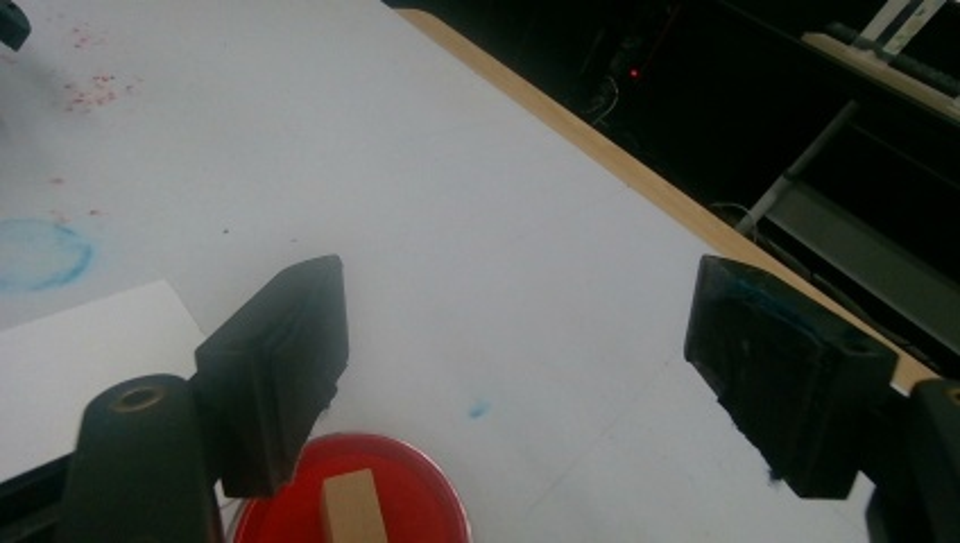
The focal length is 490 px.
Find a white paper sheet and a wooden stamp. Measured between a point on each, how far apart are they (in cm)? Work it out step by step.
White paper sheet: pixel (78, 349), depth ≈ 18.7 cm
Wooden stamp: pixel (349, 507), depth ≈ 14.3 cm
Difference in the image plane ≈ 12.3 cm
Depth difference = 18.7 - 14.3 = 4.4 cm
Straight-line distance = √(difference in the image plane² + depth difference²) = √(12.3² + 4.4²) = 13.1 cm
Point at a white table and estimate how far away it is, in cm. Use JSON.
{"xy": [453, 227], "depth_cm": 31.0}
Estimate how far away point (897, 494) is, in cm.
6.1
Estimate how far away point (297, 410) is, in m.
0.076
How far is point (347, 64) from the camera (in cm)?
42.0
